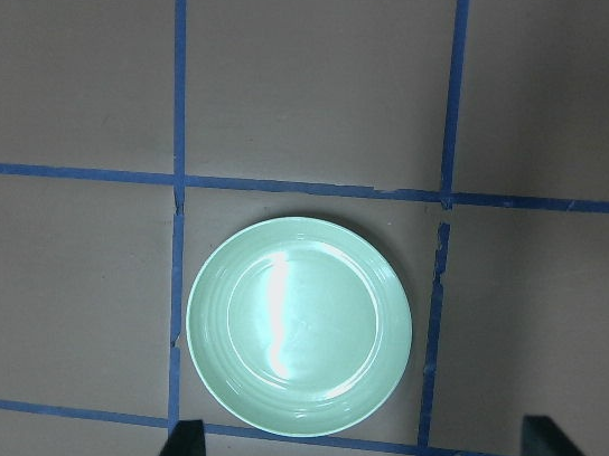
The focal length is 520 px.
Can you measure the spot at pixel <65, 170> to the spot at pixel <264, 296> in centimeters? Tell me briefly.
Between the spot at pixel <65, 170> and the spot at pixel <264, 296>, the distance is 22.3 centimeters.
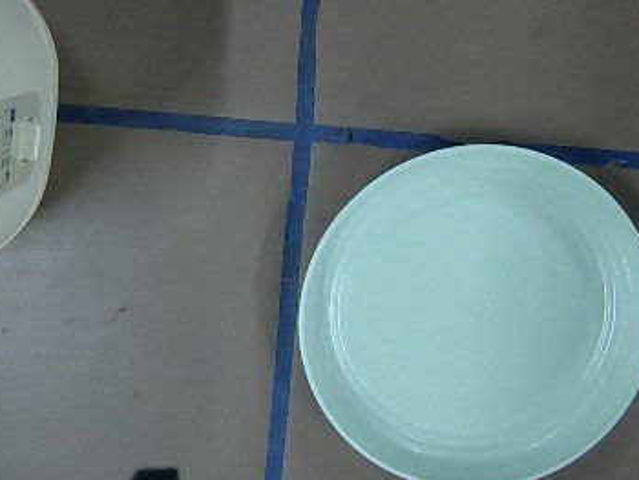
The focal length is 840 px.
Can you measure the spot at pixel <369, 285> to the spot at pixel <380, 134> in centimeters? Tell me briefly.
Between the spot at pixel <369, 285> and the spot at pixel <380, 134>, the distance is 8.6 centimeters.
